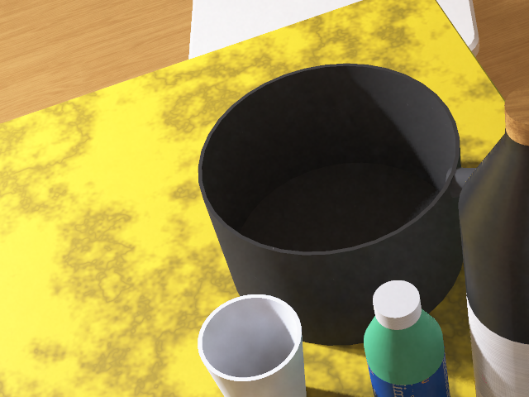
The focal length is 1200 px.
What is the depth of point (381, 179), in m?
1.032
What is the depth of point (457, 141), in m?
0.893
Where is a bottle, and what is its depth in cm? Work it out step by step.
Position in the image: (404, 346)
Edge pixels: (363, 345), (442, 335)
Apparent size = √((442 - 363)² + (345 - 335)²) = 80 px
Actual size ≈ 5.2 cm
Depth = focal length × actual size / apparent size = 1200 × 5.2 / 80 = 78.0 cm
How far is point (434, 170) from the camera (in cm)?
99.8
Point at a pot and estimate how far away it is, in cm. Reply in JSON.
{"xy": [336, 193], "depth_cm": 103.1}
